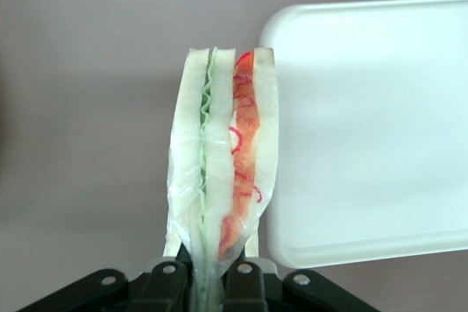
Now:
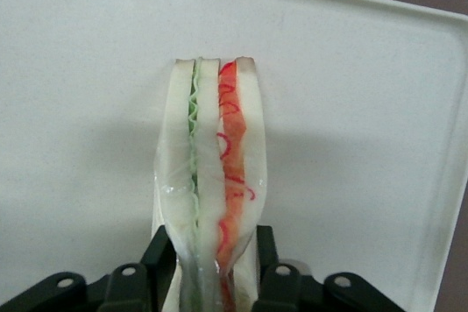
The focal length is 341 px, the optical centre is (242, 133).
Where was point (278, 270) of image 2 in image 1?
on the gripper
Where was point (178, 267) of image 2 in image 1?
moved
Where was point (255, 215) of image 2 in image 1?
moved
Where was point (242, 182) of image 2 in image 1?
moved
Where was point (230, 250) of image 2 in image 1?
moved
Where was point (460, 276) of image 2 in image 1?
out of view
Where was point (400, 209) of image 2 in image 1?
out of view
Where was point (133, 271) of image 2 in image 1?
on the gripper
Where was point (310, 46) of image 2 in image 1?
out of view
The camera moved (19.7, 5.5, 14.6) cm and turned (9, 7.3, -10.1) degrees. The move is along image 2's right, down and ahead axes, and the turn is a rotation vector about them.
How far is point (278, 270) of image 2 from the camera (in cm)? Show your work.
Match in image 1: it moves with the camera, so can't triangulate
Depth by eye ≈ 11.6 cm
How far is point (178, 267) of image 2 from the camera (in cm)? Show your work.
Match in image 1: it moved, so can't triangulate
Depth by eye ≈ 14.3 cm
